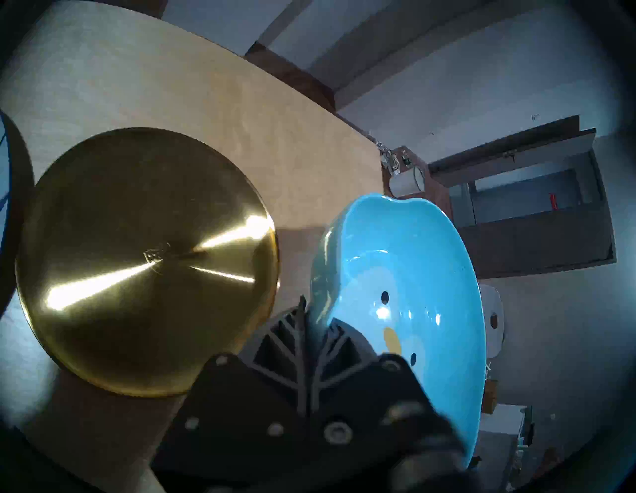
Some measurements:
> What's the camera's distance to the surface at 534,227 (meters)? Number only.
2.72
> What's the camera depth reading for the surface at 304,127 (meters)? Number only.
0.36
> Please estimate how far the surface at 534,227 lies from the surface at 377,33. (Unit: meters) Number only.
3.05
